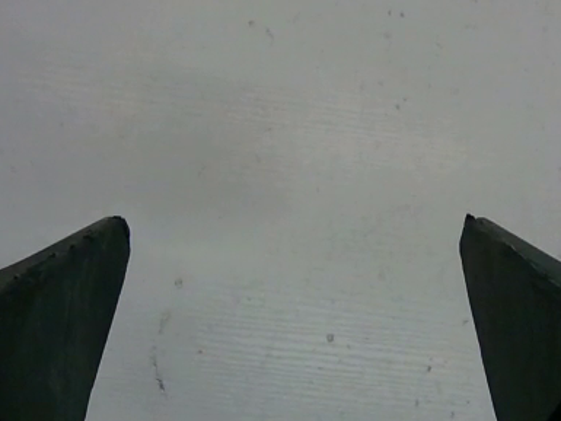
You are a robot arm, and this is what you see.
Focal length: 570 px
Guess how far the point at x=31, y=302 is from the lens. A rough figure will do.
10cm
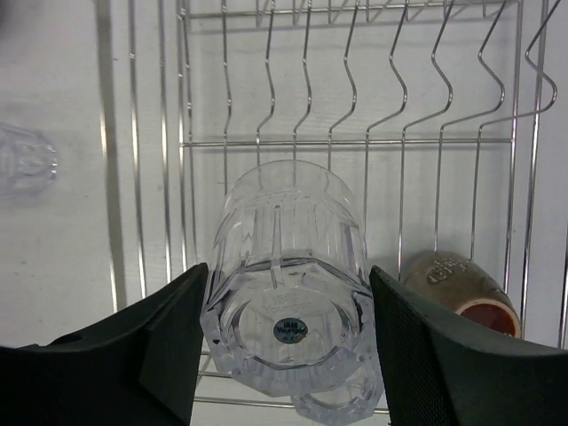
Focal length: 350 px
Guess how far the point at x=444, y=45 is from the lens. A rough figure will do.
30cm
